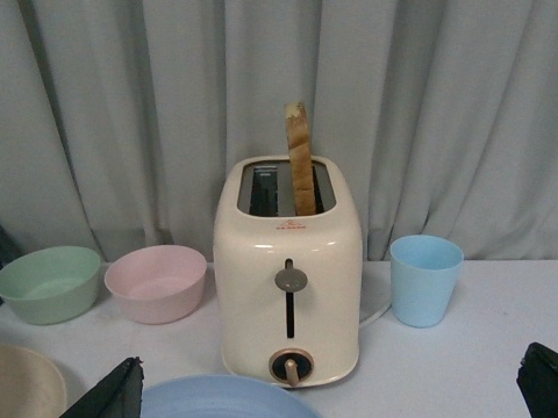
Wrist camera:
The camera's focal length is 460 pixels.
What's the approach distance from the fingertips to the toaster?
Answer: 23.1 cm
